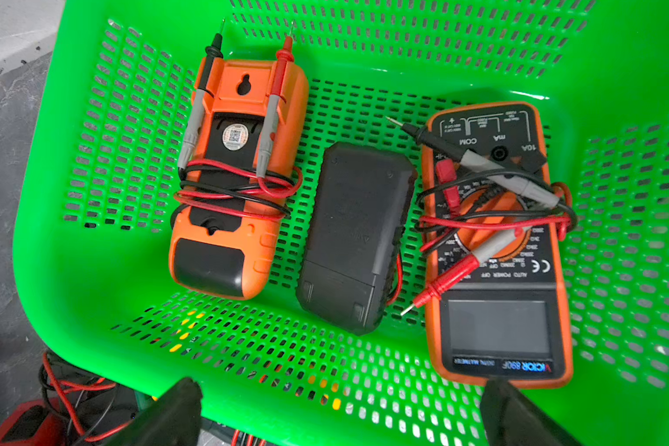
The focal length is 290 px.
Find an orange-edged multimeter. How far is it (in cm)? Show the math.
Location: (229, 214)
Opposite edges: (223, 296), (254, 60)
Size in pixels = √((254 − 223)² + (296 − 60)²) = 238 px
Physical size ≈ 16.5 cm
Depth = focal length × physical size / size in pixels = 290 × 16.5 / 238 = 20.1 cm
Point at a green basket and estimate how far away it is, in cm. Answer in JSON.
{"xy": [641, 54], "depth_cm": 16.5}
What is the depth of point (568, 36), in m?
0.180
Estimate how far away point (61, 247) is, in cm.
18.6
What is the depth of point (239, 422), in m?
0.151
